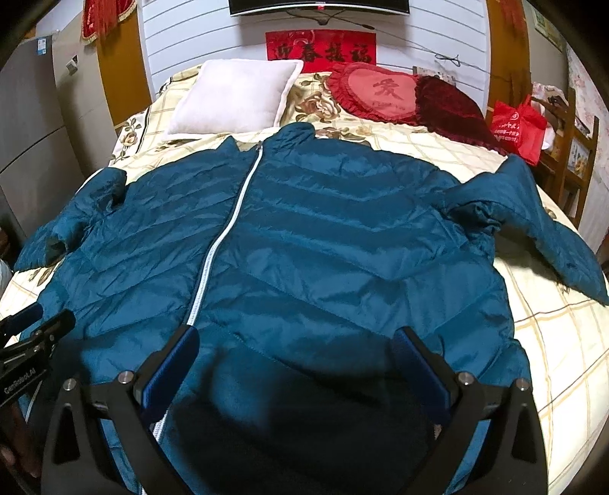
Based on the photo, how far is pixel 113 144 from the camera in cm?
102.1

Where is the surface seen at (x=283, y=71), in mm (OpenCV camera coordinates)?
(-36, -654, 612)

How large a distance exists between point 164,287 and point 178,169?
0.878 ft

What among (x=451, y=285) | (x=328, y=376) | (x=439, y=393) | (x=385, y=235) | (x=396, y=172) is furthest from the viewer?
(x=396, y=172)

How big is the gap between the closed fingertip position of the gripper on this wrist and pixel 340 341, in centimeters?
3.1

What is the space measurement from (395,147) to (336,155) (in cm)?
22.4

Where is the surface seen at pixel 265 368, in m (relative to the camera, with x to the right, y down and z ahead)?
(-0.017, 0.065, 0.128)

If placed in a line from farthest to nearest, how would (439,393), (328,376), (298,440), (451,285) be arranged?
(451,285) → (328,376) → (298,440) → (439,393)

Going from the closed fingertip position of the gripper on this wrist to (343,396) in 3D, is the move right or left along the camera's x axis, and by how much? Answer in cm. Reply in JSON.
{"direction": "right", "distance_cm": 2.6}

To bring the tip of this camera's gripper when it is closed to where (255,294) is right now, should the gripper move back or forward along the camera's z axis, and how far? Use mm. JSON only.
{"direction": "forward", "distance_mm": 38}

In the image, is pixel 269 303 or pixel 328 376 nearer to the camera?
pixel 328 376

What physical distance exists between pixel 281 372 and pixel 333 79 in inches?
41.91

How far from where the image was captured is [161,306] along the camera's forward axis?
16.8 centimetres

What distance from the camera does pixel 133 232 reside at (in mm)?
256

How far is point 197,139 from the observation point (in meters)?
0.637

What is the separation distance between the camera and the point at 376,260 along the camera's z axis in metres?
0.179

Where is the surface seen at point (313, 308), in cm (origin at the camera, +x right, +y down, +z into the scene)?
(1.3, 3.3, 15.5)

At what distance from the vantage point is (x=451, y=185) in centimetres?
24.3

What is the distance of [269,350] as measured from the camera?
13.6 centimetres

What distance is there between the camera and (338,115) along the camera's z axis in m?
0.791

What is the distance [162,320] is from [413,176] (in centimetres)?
33.3

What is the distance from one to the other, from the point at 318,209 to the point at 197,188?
0.612ft

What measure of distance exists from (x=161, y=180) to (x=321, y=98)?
2.503 ft

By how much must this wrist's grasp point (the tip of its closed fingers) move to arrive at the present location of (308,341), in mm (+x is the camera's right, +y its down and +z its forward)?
(8, 13, 8)

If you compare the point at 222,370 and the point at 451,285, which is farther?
the point at 451,285

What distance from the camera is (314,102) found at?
2.529 ft

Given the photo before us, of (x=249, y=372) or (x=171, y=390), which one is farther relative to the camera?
(x=249, y=372)
